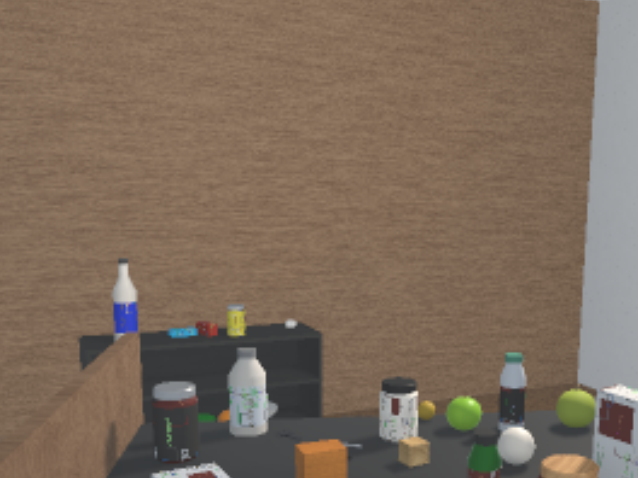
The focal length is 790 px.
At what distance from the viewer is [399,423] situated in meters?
1.262

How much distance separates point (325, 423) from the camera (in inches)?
54.49

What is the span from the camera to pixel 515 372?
129.8 cm

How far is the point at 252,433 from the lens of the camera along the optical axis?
132.9 cm

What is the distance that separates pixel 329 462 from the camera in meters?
1.067

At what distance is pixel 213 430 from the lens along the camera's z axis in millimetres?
1362

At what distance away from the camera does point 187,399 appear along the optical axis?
1212 mm

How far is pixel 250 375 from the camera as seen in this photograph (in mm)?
1323
